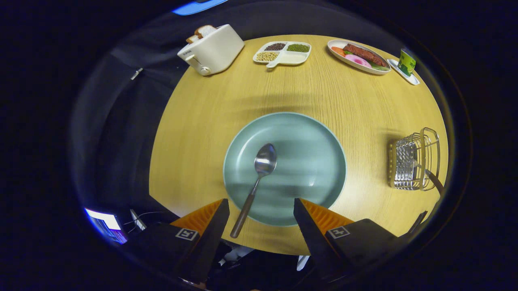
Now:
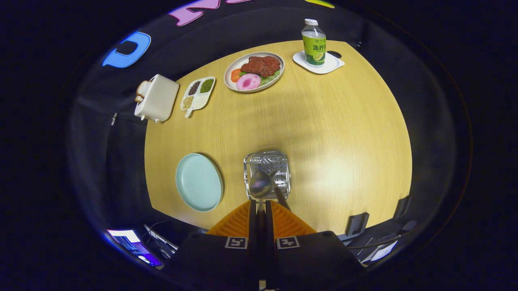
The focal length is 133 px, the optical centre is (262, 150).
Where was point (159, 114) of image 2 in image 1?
[216, 58]
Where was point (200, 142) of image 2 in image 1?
[294, 103]
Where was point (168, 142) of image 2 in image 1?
[217, 99]
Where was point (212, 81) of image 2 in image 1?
[305, 46]
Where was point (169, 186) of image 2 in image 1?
[193, 168]
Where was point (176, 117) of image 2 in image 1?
[240, 69]
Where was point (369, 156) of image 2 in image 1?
out of view
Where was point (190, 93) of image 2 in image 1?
[268, 50]
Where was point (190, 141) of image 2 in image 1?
[270, 100]
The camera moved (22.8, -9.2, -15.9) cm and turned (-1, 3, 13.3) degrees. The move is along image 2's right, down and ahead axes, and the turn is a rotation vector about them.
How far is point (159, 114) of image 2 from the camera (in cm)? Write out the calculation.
Same point in image 1: (216, 58)
Lens distortion: too large to triangulate
Estimated depth ≈ 43.2 cm
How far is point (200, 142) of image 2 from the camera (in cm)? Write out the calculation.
Same point in image 1: (294, 103)
Lens distortion: too large to triangulate
Estimated depth ≈ 40.6 cm
